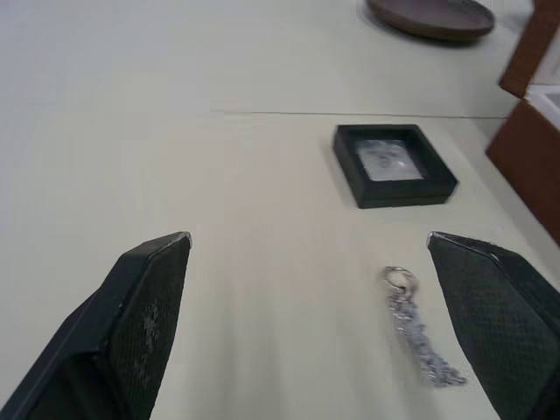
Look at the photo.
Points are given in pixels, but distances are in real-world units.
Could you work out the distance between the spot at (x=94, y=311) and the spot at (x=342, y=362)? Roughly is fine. Best guess: 128mm.
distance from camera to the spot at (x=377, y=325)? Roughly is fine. Its depth is about 172mm.
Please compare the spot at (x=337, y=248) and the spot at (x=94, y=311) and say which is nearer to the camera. The spot at (x=94, y=311) is nearer the lens.
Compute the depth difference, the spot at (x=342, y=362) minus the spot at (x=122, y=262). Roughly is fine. By about 85mm.
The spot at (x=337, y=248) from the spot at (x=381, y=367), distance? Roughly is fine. Best guess: 69mm.
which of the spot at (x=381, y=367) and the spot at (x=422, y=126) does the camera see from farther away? The spot at (x=422, y=126) is the farther one.
